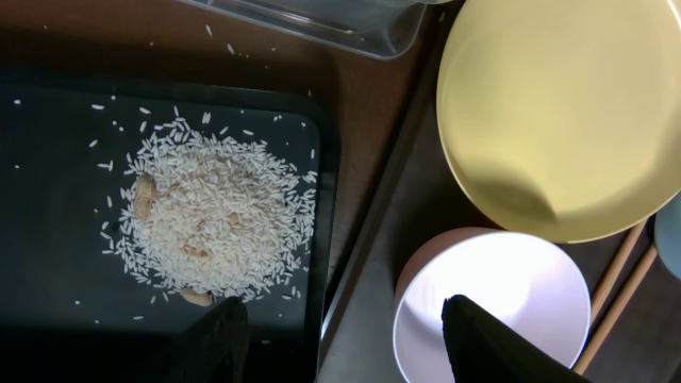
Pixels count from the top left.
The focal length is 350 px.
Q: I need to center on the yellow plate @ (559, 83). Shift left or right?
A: Looks like right.
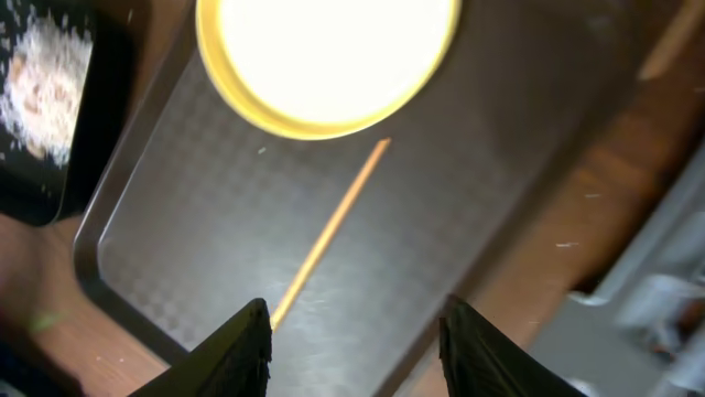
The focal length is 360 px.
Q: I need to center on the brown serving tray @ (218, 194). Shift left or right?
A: Looks like left.
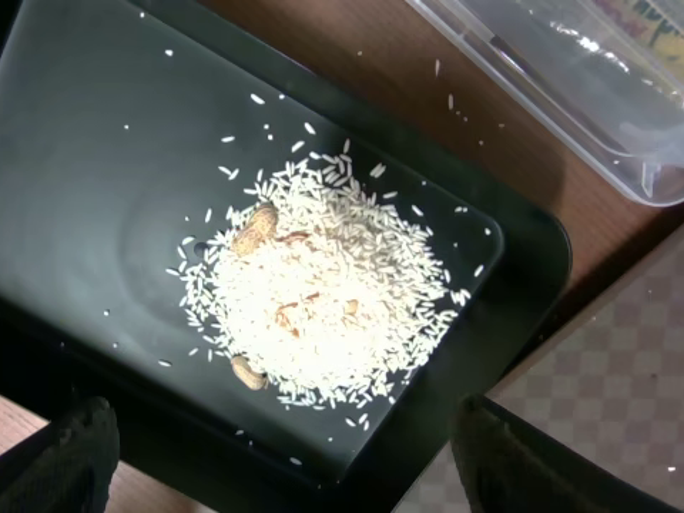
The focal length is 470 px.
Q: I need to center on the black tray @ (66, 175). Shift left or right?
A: Looks like left.
